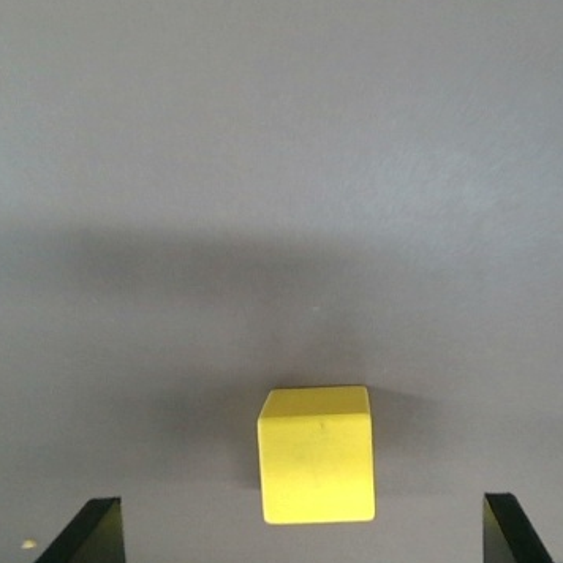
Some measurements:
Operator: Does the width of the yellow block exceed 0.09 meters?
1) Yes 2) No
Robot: 2
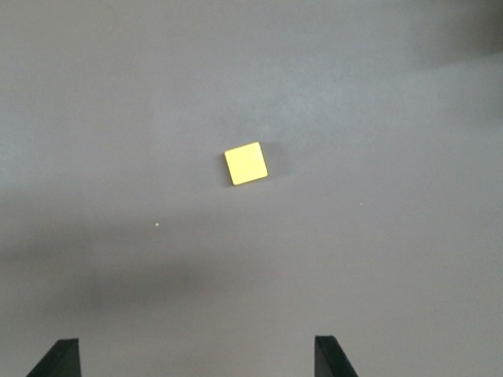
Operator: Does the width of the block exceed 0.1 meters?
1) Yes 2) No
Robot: 2
